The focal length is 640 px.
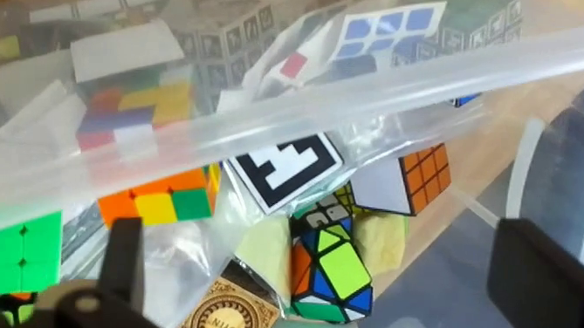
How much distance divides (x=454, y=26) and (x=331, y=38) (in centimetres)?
7.3

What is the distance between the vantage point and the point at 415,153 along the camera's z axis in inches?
18.97

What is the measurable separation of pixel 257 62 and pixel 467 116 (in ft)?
0.529

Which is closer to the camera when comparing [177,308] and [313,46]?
[313,46]

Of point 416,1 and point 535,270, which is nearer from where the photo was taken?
point 535,270

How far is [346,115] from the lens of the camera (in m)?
0.262

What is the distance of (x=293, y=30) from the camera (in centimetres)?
36.1

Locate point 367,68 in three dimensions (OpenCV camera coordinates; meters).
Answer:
(0.044, -0.057, 0.393)

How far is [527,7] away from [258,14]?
0.507 feet

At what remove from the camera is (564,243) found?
45.9cm

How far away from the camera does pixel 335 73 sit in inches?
15.08

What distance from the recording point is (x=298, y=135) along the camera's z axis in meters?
0.256

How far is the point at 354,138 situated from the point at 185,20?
0.133m

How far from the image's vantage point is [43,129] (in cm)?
31.5

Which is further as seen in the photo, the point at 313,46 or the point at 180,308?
the point at 180,308

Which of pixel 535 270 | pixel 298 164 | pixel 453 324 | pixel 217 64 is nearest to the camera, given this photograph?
pixel 535 270

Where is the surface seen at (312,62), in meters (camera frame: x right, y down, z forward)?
(0.011, -0.058, 0.370)

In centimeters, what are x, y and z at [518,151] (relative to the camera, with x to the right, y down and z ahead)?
(15.8, -0.9, 48.0)

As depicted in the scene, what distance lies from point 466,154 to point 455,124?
123 millimetres

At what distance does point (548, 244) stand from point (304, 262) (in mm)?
351

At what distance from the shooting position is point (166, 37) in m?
0.353

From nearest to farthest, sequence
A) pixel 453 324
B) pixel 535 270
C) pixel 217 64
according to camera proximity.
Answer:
pixel 535 270
pixel 217 64
pixel 453 324

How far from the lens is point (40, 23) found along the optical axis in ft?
1.287
